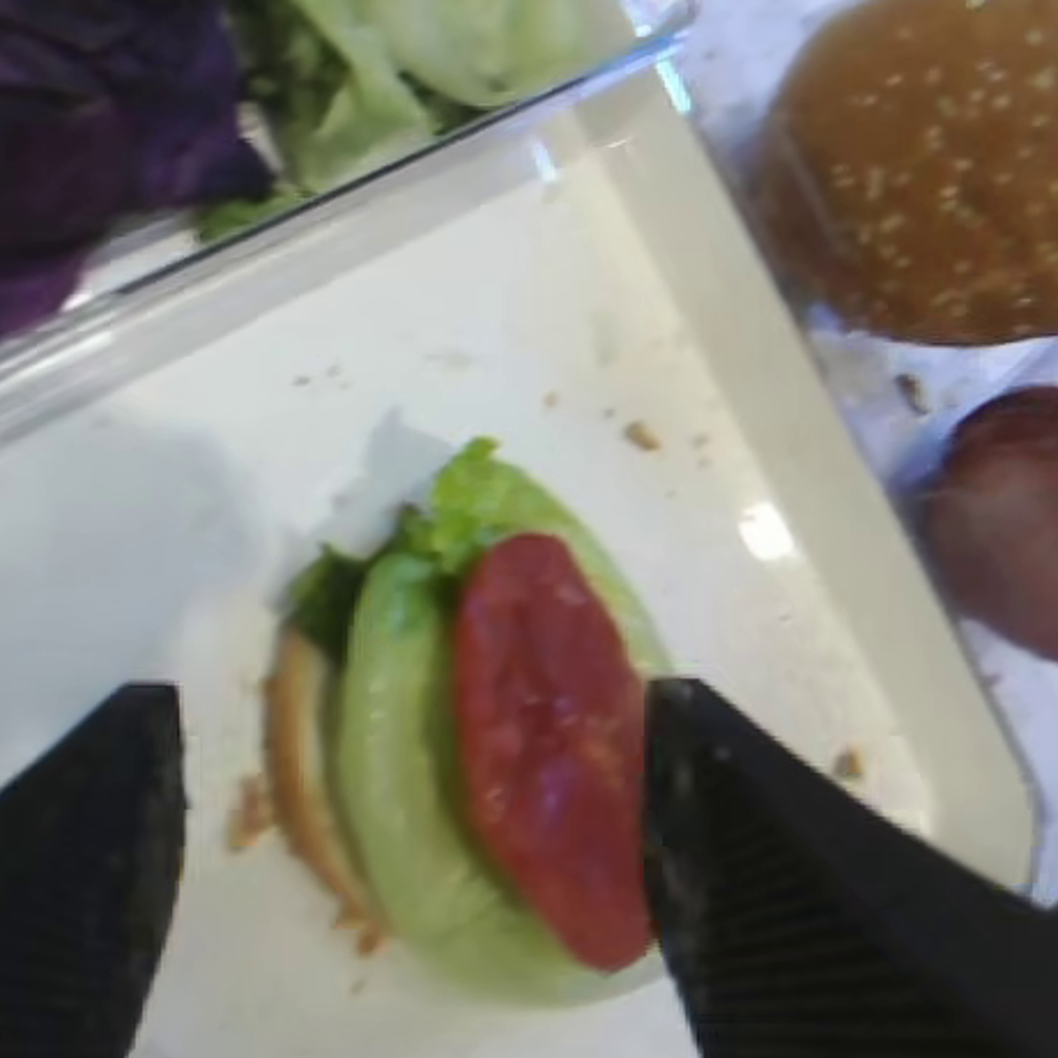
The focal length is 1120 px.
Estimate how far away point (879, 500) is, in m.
0.28
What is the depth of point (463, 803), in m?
0.20
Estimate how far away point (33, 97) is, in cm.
18.1
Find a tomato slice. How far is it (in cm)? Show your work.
Location: (550, 695)
Opposite edges: (543, 536), (558, 935)
Size in the image = sqrt((558 - 543)^2 + (935 - 536)^2) = 399 px
True size ≈ 7.3 cm
Distance = focal length * true size / size in the image = 1120 * 7.3 / 399 = 20.5 cm
